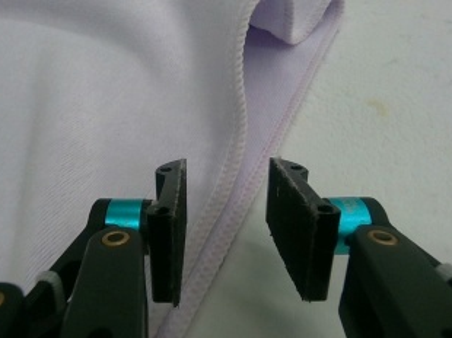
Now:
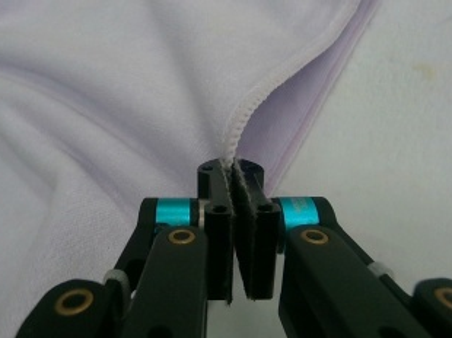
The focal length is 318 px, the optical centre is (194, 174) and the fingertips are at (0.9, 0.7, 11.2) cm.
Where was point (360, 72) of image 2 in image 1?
[319, 104]
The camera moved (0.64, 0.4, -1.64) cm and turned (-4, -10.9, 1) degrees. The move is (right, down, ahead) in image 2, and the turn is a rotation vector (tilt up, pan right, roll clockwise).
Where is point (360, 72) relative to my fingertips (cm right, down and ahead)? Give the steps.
Same point in image 1: (319, 104)
Lens distortion: small
Corrected for the turn = (319, 104) rotated by (4, 10.9, -1) degrees = (397, 69)
Shift in x = 397 - 360 = 37 px
Pixels from centre = 397 - 194 = 203 px
Depth = (focal length · move right - pixels from centre · move ahead) / shift = (318 · 0.64 - 203 · (-1.64)) / 37 = (203.52 - (-332.92)) / 37 = 536.44 / 37 = 14.5 cm
Right of the camera = (x - centre x) · depth / focal length = (360 - 194) · 14.5 / 318 = 7.6 cm
Down from the camera = (y - centre y) · depth / focal length = (72 - 174) · 14.5 / 318 = -4.7 cm
From the fingertips = (right, down, depth) - fingertips = (7.6, -4.7, 14.5) - (0.9, 0.7, 11.2) = (6.7, -5.4, 3.3) cm
Would the fingertips close on that exact spot? no
